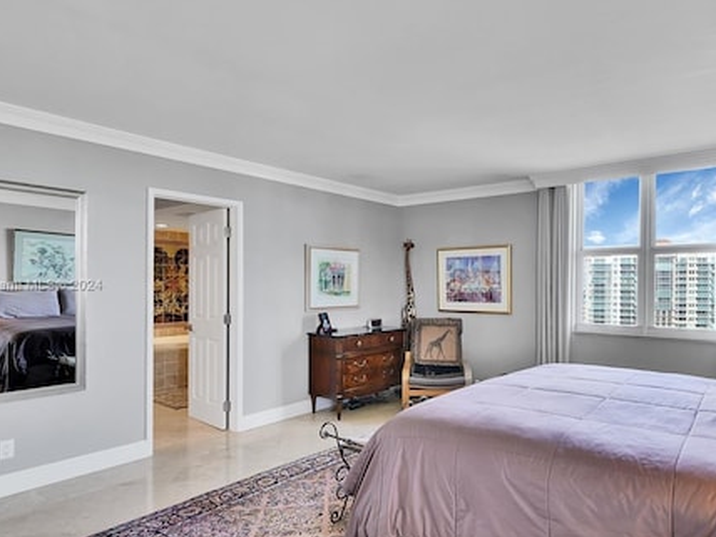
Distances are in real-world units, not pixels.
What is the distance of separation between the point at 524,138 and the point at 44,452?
13.5 ft

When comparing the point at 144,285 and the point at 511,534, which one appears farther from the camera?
the point at 144,285

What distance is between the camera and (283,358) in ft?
17.0

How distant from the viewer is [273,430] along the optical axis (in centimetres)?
476

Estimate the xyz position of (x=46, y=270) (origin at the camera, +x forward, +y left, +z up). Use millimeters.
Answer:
(3728, 2101, -20)

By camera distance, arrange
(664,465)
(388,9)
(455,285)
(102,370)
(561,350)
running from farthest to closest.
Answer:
1. (455,285)
2. (561,350)
3. (102,370)
4. (388,9)
5. (664,465)

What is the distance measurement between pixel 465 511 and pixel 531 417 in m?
0.49

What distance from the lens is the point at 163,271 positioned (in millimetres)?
8421

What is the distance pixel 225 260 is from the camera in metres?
4.91

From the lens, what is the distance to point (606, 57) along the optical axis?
2.40 m

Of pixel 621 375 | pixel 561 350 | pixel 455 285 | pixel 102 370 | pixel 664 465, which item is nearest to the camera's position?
pixel 664 465

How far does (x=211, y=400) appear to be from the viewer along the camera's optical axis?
5.05 metres

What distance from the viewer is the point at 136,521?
9.87 ft

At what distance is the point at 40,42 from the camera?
102 inches

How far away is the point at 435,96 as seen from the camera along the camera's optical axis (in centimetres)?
302

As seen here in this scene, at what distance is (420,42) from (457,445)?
184cm

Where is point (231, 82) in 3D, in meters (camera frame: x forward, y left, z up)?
(2.97, 0.69, 1.04)

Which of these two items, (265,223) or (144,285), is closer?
(144,285)

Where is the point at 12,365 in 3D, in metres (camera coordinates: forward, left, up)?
(3.59, 2.24, -0.65)

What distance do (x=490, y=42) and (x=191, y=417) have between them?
462cm

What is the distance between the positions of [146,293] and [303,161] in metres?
1.75

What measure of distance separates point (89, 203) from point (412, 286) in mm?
3613

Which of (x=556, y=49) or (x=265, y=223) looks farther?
(x=265, y=223)
